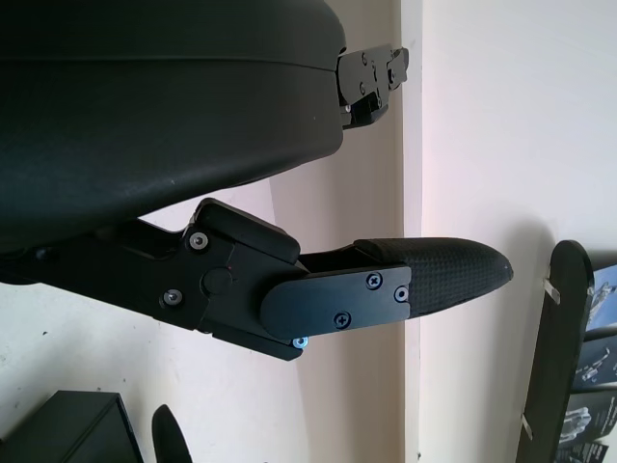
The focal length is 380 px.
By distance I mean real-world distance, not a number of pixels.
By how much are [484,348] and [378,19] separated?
47.4cm

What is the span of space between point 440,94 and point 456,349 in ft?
1.200

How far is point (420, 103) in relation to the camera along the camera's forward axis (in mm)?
439

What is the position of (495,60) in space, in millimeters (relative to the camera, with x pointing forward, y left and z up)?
(440, -220, 197)

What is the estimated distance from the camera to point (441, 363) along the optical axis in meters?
0.571

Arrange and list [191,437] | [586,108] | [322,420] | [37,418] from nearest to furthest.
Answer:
[37,418] < [191,437] < [586,108] < [322,420]

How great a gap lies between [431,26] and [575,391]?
19.81 inches

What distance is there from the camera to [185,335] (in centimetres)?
28.5

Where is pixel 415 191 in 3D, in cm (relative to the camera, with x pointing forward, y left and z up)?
(46.8, -13.3, 4.5)

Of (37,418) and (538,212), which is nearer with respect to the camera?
(37,418)

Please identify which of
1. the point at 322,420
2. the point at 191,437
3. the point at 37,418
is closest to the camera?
the point at 37,418

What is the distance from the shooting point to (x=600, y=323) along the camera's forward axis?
483 millimetres

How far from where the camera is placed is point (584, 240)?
0.504 meters

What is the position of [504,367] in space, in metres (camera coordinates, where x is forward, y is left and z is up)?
(0.570, -0.299, -0.212)

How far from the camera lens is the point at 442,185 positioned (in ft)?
1.597

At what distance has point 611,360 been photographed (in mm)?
496

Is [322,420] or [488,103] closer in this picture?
[488,103]

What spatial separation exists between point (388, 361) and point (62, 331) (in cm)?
49.3

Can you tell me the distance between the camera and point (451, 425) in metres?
0.607

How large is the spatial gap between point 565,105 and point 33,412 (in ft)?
1.861

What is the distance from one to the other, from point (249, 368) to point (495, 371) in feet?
1.283

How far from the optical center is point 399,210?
1.581 ft
